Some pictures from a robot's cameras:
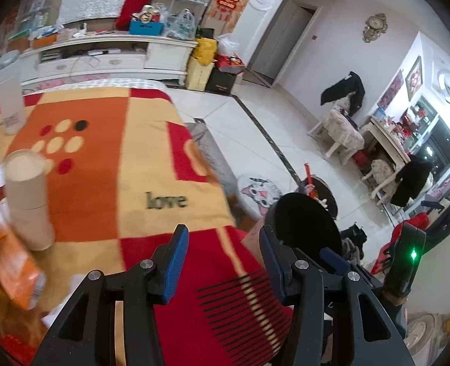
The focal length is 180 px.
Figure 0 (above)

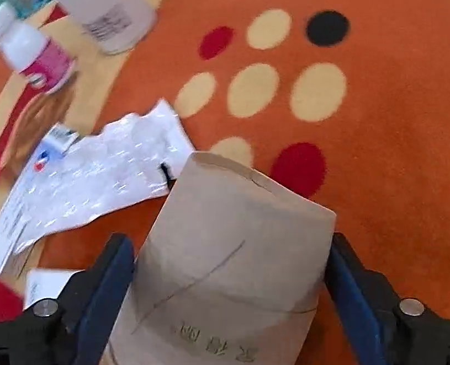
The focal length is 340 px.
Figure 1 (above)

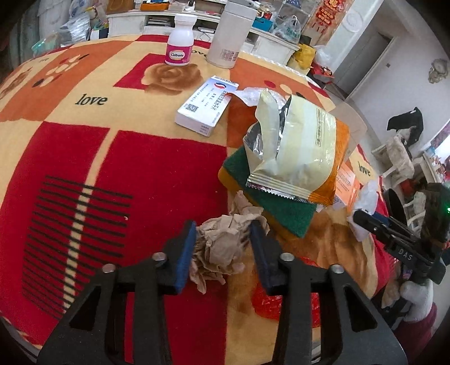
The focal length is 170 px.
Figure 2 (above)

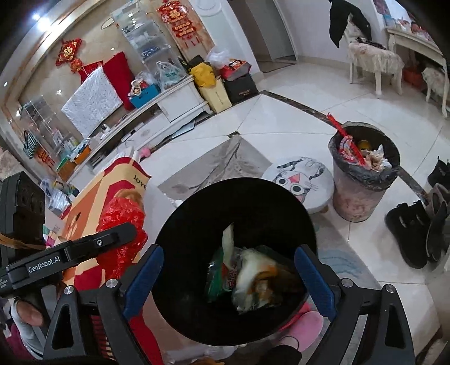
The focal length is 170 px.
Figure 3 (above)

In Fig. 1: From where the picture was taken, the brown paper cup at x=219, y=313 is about 9.9 cm away.
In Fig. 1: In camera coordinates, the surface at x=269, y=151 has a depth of 17.7 cm.
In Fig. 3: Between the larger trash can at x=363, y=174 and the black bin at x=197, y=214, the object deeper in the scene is the larger trash can.
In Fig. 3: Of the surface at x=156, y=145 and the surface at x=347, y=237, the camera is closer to the surface at x=347, y=237.
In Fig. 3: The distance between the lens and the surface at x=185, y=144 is 145.9 cm.
